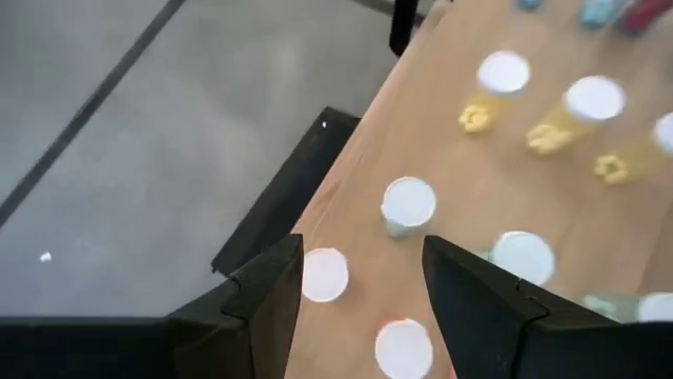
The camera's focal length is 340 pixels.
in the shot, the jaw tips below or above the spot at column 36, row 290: above
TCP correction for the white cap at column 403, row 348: right 22 millimetres / down 75 millimetres
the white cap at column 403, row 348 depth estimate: 168 millimetres
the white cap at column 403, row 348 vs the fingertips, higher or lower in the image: lower
